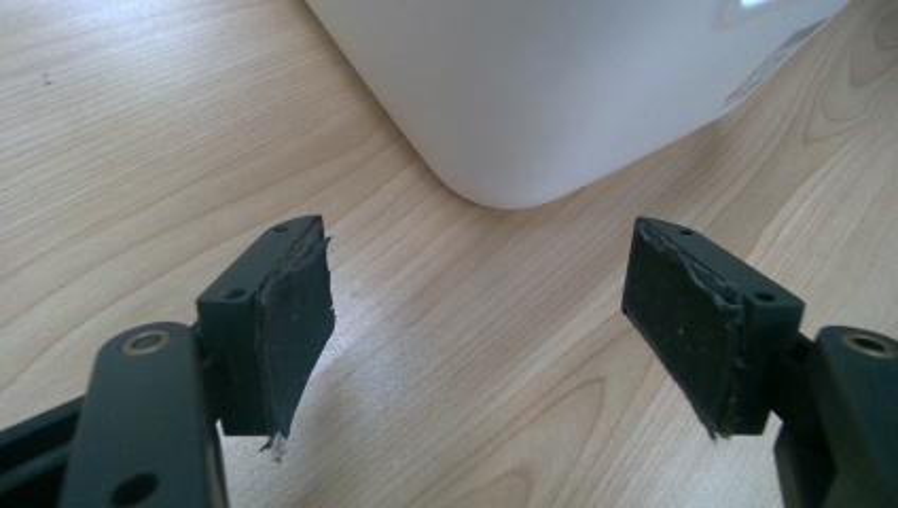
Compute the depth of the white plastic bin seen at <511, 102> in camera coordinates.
0.122 metres
